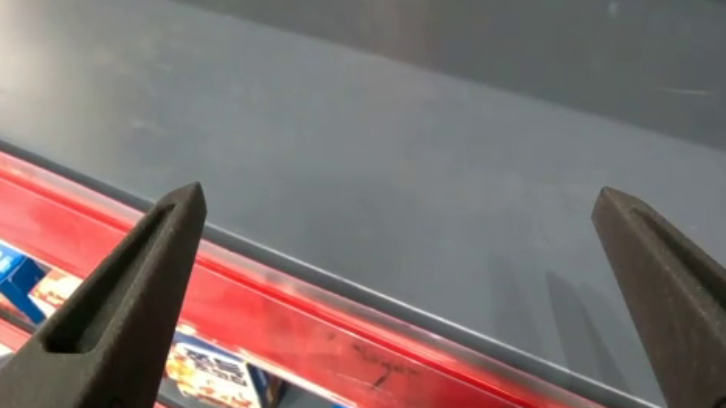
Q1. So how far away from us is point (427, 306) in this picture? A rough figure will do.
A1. About 166 millimetres

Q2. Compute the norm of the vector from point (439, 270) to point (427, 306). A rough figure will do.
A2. About 16 millimetres

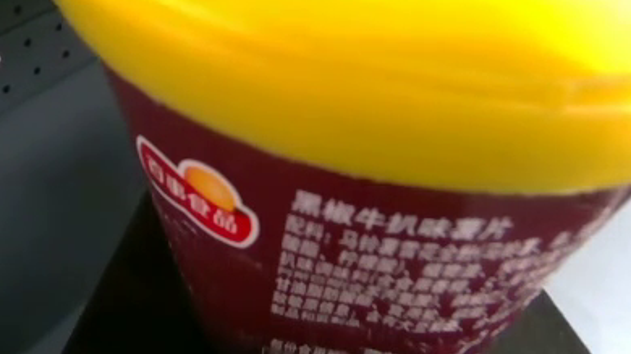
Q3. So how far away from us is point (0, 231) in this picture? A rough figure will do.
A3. About 284 millimetres

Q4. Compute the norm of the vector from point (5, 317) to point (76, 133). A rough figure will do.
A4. About 128 millimetres

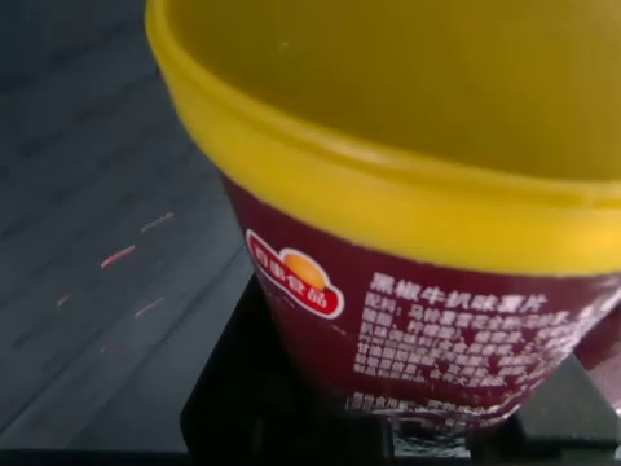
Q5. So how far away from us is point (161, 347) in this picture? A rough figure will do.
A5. About 281 millimetres

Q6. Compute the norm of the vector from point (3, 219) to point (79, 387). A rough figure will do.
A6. About 111 millimetres

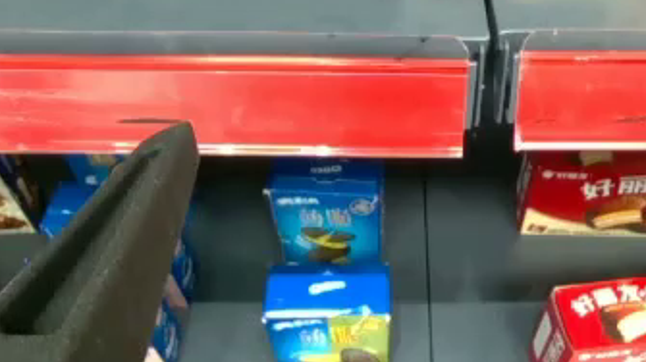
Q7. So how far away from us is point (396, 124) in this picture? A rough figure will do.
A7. About 253 millimetres

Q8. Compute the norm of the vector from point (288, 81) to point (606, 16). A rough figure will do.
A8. About 130 millimetres

